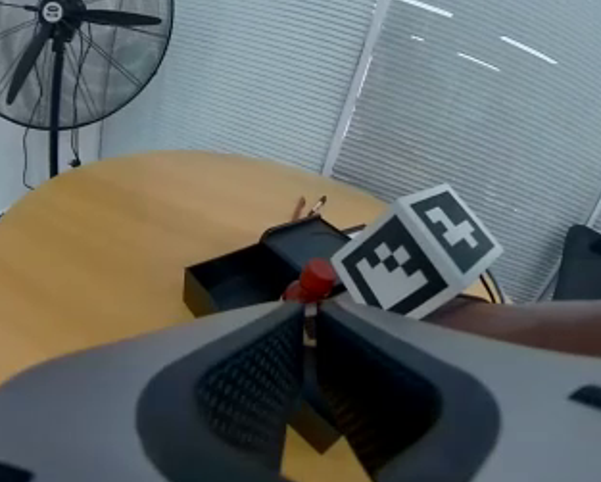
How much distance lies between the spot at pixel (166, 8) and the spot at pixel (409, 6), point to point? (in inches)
32.8 inches.
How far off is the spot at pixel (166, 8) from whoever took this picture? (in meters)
0.708 meters.
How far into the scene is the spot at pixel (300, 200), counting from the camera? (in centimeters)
72.4 centimeters.
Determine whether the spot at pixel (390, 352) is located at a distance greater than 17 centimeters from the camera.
No.
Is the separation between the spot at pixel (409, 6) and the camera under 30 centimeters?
No.
